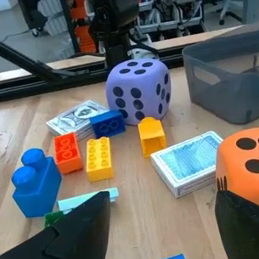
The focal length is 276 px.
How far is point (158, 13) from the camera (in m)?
1.974
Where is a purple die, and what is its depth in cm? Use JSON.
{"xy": [138, 89], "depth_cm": 38.6}
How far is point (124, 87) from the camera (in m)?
0.393
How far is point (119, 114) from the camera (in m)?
0.409
